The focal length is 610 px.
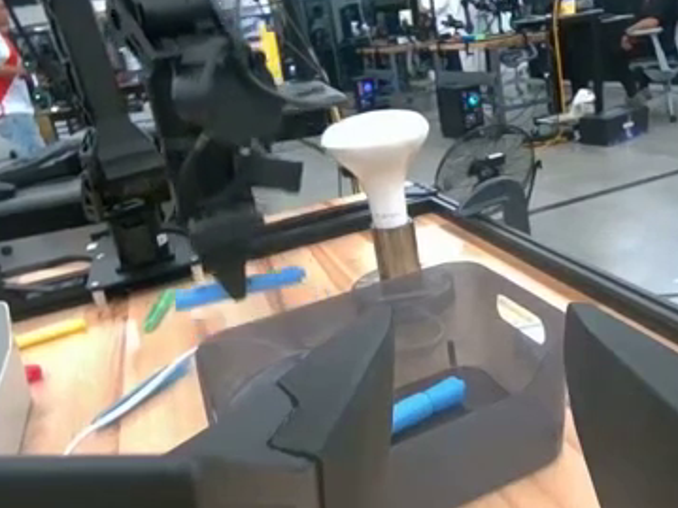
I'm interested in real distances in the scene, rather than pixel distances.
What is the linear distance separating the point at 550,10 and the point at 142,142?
173.37 inches

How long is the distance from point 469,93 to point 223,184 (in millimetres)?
4887

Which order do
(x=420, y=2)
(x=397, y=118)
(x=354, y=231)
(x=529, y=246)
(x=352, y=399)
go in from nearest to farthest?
1. (x=352, y=399)
2. (x=397, y=118)
3. (x=529, y=246)
4. (x=354, y=231)
5. (x=420, y=2)

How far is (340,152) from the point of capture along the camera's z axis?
50.3 centimetres

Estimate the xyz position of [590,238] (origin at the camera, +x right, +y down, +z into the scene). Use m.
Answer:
(1.194, -0.070, 2.772)

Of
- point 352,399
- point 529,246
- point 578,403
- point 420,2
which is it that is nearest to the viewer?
point 352,399

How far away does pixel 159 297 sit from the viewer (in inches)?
27.82

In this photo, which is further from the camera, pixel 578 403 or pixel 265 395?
pixel 578 403

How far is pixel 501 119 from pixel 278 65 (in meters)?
4.002

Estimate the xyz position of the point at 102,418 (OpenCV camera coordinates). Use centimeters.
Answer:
(-17.1, 12.0, 48.3)

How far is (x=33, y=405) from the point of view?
540 mm

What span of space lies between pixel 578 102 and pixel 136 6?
468.6 centimetres

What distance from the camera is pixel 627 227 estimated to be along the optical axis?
282.6 centimetres

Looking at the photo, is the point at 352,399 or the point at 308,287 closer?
the point at 352,399

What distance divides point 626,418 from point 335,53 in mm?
5395

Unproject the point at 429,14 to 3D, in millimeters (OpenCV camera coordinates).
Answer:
(767, -2027, 5018)

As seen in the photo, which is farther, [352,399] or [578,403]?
[578,403]

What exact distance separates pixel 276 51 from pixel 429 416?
120.9cm

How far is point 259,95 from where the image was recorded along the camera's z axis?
466 millimetres

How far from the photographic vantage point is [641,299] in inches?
18.30

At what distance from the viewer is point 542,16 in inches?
172.26

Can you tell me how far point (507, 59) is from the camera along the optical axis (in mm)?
5153

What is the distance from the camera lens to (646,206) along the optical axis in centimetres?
301.3
